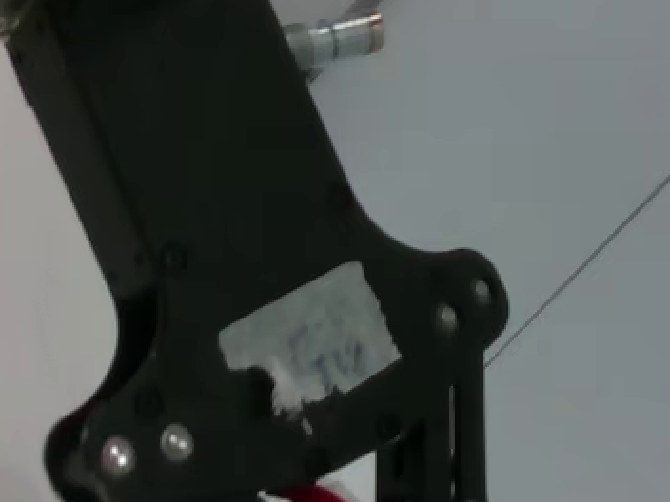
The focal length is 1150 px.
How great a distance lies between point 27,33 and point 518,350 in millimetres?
402

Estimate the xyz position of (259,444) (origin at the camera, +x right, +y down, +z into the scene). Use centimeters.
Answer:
(-0.9, 2.3, 13.6)

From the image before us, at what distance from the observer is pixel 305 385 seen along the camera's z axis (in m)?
0.140

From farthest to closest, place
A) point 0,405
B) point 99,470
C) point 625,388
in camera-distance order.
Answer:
1. point 625,388
2. point 0,405
3. point 99,470

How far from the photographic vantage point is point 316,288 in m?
0.142

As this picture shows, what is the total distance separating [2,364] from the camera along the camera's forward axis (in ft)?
1.016

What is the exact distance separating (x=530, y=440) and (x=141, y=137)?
0.393 meters

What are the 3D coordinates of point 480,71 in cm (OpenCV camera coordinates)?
(7.2, -8.9, 56.8)

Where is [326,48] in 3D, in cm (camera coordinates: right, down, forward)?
(-0.1, -2.8, 16.1)

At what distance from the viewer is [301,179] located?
0.465ft

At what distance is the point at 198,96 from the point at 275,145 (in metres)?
0.011

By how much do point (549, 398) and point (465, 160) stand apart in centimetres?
12.8

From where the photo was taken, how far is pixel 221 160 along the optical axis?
0.450ft

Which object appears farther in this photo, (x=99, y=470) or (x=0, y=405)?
(x=0, y=405)

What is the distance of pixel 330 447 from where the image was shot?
140mm

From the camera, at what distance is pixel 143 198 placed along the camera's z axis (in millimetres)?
132

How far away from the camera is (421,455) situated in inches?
5.93

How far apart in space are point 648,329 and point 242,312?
0.364 m

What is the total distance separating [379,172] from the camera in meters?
0.600

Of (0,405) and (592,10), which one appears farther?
(592,10)

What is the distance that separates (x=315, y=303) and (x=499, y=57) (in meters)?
0.441

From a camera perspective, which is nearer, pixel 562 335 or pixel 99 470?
pixel 99 470

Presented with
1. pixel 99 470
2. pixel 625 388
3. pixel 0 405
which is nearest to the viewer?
pixel 99 470
